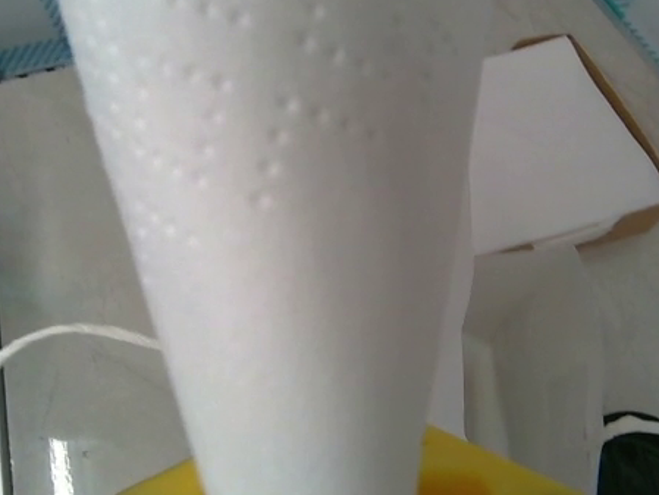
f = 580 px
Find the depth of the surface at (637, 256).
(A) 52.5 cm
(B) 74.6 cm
A
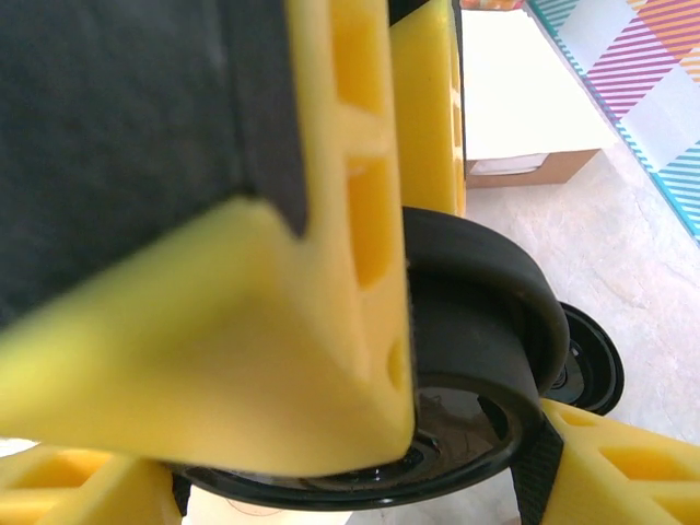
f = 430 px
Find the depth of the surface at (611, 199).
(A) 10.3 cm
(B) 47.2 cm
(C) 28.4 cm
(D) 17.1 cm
B
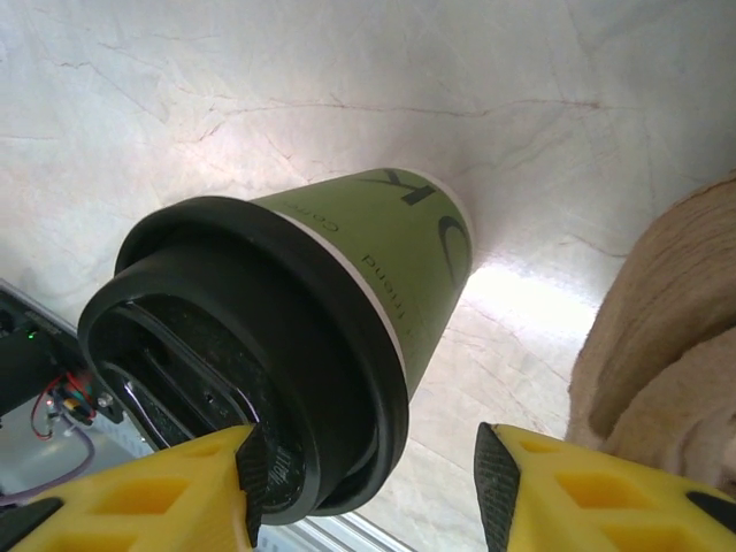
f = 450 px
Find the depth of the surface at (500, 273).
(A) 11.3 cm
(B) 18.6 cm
B
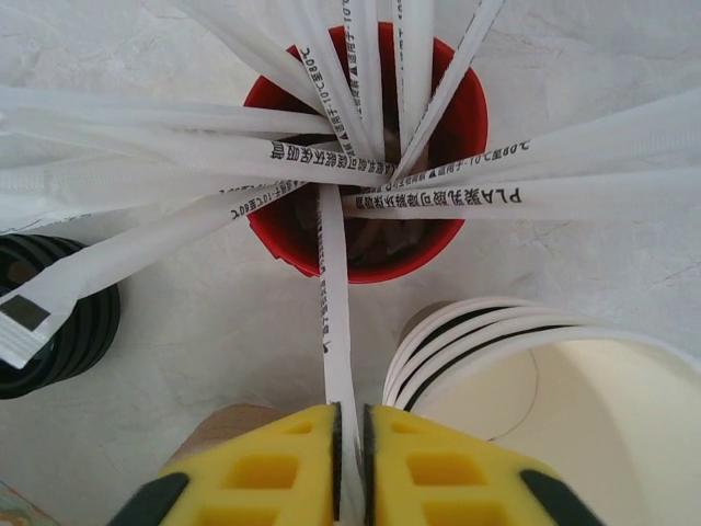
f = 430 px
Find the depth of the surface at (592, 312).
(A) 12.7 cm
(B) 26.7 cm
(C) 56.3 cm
B
